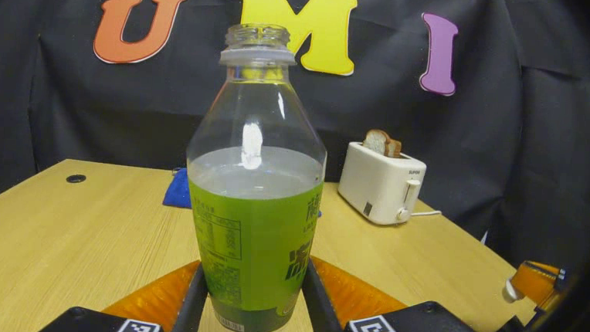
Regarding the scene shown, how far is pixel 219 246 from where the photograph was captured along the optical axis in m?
0.10

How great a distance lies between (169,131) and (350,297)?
2.017ft

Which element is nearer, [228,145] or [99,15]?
[228,145]

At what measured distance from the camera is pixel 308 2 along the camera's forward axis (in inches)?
20.88

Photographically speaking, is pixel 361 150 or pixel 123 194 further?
pixel 361 150

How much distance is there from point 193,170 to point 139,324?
0.251 ft

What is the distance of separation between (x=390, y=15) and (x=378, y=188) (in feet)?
1.90

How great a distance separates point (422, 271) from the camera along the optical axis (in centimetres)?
33.1

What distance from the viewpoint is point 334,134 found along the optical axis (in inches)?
25.28

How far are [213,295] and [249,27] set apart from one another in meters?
0.16

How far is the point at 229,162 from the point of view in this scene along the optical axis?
87 mm

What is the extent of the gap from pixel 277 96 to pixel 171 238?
333 millimetres

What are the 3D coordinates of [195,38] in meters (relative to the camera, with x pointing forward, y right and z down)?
(0.514, -0.242, -0.377)

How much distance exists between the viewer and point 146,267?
0.25 meters

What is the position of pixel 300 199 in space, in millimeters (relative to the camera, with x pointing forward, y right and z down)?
(95, 3, 15)

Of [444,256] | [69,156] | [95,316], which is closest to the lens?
[95,316]

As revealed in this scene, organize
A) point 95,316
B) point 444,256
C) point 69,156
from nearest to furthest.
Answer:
1. point 95,316
2. point 444,256
3. point 69,156

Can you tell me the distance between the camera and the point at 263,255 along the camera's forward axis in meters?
0.10

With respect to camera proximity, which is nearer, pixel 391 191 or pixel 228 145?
pixel 228 145

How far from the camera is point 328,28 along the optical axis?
1.839ft

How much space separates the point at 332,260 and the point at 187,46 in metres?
0.63

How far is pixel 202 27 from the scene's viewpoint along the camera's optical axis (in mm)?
509

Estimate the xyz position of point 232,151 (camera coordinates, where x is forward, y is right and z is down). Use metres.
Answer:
(0.088, -0.023, -0.006)
